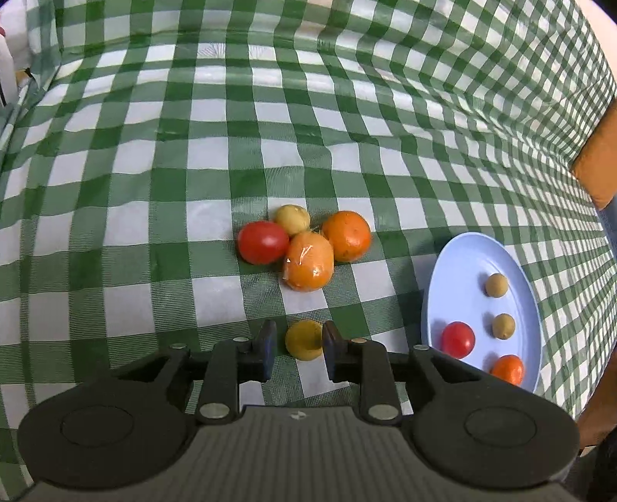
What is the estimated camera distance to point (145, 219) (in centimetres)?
17.3

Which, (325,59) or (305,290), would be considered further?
(325,59)

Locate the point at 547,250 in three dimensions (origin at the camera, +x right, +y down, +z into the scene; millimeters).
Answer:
(411, -12, 348)

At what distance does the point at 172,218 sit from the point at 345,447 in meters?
0.177

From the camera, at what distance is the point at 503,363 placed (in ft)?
0.688

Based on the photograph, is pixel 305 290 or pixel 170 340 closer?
pixel 170 340

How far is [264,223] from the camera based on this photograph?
186 mm

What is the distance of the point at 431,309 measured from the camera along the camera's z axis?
22.0 cm

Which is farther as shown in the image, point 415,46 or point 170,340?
point 415,46

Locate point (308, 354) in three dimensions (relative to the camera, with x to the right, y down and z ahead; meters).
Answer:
(0.004, 0.059, 0.169)

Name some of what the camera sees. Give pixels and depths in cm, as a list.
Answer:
- green-and-white checked cloth (193, 154): 20.2 cm
- small round yellow fruit (304, 340): 17.0 cm
- round pale-blue plate (455, 266): 24.6 cm

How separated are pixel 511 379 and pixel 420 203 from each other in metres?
0.197

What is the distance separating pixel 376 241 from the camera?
0.236 metres

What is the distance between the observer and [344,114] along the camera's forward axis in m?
0.280

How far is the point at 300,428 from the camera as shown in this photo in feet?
0.178

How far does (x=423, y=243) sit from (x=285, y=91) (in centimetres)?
20.7

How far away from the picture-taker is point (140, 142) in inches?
7.47

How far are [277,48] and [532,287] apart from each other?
46.5cm
